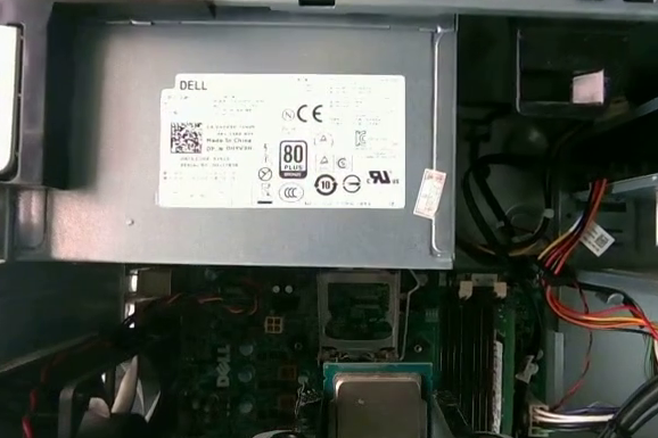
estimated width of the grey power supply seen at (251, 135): 79 millimeters
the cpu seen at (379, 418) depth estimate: 152 millimeters
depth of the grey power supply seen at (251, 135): 142 millimeters
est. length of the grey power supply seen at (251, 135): 121 millimeters
